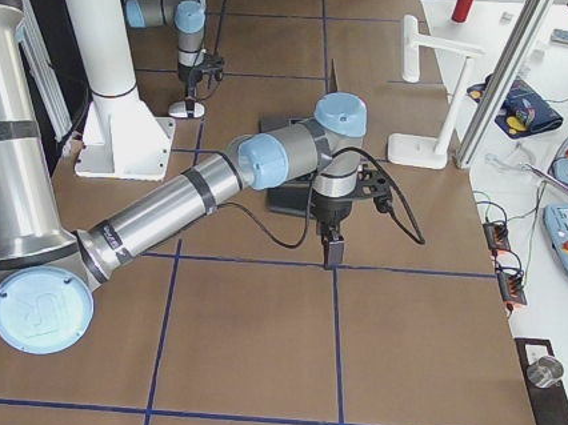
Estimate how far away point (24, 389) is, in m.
1.05
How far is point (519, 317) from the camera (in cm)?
127.2
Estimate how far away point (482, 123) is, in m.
1.30
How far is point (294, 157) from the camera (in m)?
0.70
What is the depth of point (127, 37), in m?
1.20
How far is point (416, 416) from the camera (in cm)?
102.3
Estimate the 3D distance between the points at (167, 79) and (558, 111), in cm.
138.0
